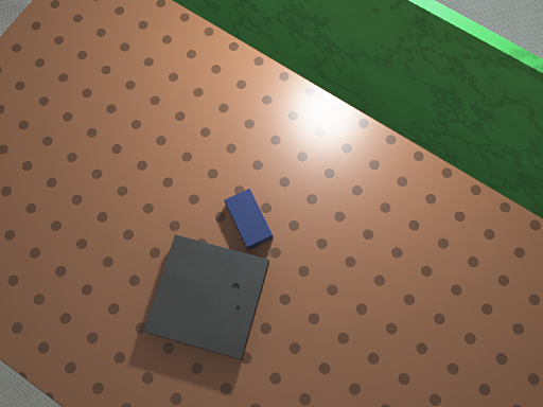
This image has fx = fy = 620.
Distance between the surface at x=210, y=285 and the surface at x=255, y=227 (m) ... 0.117 metres
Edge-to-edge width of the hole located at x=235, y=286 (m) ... 0.013 metres
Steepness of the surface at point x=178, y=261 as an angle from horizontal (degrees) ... 0 deg
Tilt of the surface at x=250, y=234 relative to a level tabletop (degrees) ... 0 deg
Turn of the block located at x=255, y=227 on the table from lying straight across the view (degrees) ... 65 deg
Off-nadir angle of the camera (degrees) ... 16 deg
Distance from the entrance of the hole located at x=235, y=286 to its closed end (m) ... 0.004 metres
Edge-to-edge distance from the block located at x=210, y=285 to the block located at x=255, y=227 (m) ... 0.010 metres
